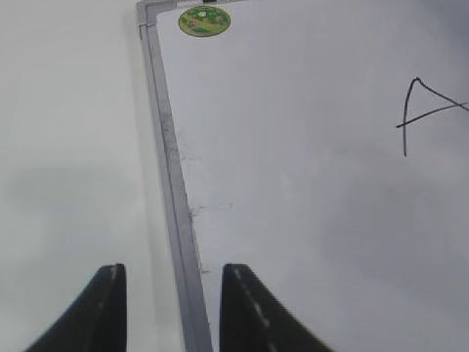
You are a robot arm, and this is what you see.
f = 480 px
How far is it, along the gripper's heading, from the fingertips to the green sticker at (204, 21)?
438mm

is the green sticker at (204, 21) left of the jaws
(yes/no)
no

